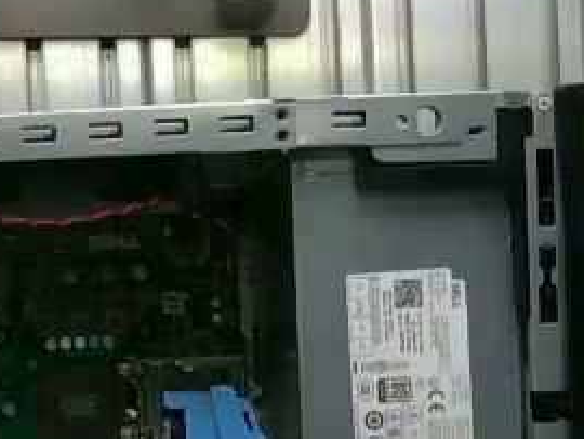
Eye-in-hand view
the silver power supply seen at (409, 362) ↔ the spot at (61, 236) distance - 20.3 cm.
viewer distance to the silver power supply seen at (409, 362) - 31.0 cm.
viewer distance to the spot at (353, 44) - 47.4 cm.
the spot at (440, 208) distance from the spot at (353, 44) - 18.7 cm.
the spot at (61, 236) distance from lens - 42.9 cm.
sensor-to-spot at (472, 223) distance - 31.4 cm.
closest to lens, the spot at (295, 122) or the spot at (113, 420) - The spot at (295, 122).
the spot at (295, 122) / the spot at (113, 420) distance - 21.5 cm.
